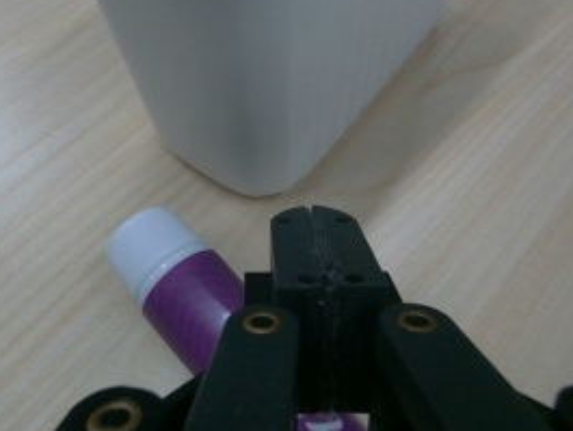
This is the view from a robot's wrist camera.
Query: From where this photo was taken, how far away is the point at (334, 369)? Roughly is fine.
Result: 3 in
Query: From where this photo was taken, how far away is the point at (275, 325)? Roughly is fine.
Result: 3 in
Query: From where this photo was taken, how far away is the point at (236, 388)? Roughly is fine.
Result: 2 in
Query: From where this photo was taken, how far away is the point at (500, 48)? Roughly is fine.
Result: 9 in
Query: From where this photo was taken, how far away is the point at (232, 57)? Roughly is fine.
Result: 5 in
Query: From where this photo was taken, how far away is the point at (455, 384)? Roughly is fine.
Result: 2 in
